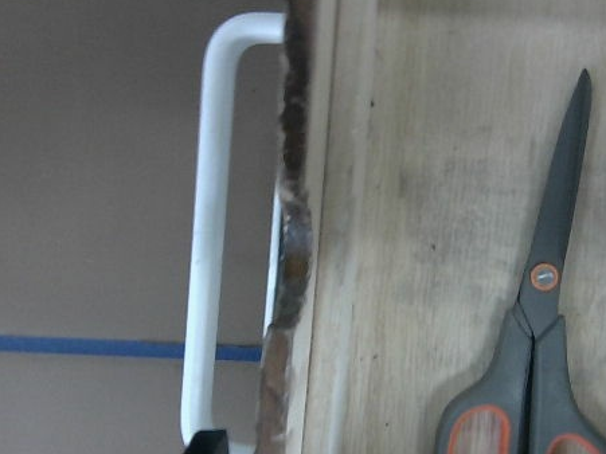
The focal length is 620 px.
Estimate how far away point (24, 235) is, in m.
0.363
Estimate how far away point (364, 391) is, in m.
0.244
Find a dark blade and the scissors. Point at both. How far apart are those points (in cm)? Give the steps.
Dark blade: pixel (548, 247), depth: about 23.7 cm
Scissors: pixel (511, 430), depth: about 23.1 cm
Gap in the image plane: about 7.0 cm
Depth gap = 23.7 - 23.1 = 0.6 cm
Straight-line distance = sqrt(gap in the image plane^2 + depth gap^2) = sqrt(7.0^2 + 0.6^2) = 7.0 cm
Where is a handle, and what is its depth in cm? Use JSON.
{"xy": [480, 430], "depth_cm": 23.5}
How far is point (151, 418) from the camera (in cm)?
36.7
